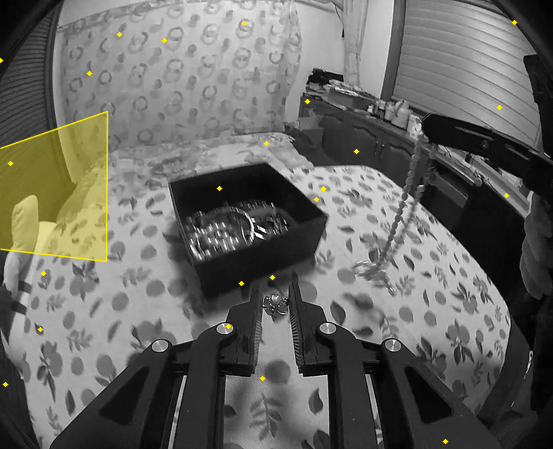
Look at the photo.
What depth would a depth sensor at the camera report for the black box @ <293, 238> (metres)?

roughly 0.187 m

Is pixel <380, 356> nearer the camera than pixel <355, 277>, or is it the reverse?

pixel <380, 356>

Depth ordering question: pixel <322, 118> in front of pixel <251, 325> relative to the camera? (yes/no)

no

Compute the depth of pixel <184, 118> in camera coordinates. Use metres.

roughly 1.620 m

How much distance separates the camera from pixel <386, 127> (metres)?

roughly 1.260 m

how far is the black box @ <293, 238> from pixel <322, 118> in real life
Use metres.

roughly 1.962 m

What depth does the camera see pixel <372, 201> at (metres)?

roughly 0.345 m

